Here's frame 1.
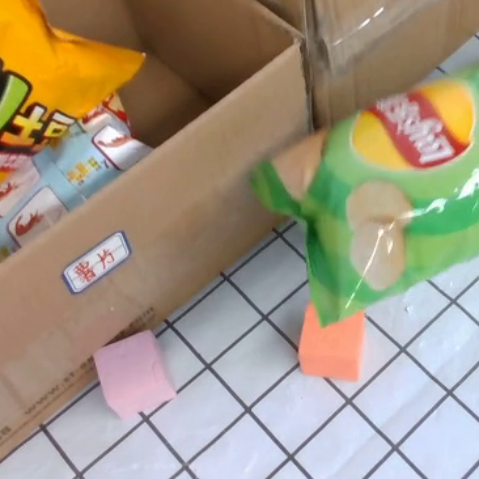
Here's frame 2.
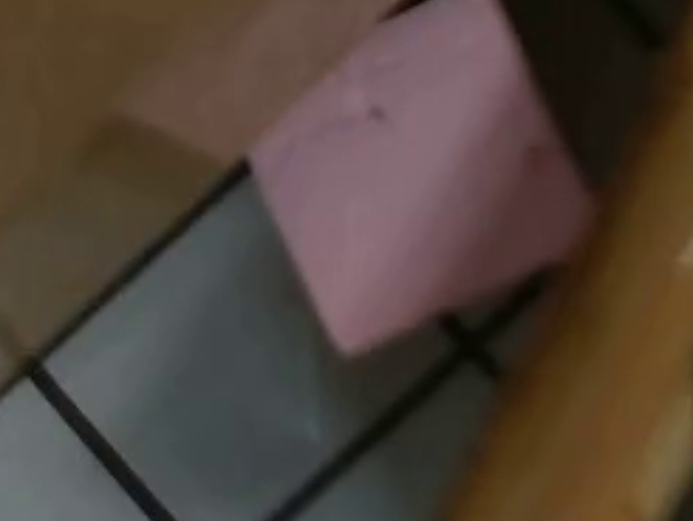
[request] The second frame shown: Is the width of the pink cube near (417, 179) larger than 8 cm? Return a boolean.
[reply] false
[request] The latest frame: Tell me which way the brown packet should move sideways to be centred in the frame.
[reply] left
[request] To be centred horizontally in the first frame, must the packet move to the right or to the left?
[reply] left
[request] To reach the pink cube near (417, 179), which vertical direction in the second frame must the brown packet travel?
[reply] up
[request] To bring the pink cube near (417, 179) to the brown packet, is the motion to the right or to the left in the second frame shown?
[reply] right
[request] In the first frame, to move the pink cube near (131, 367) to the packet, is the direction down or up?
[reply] up
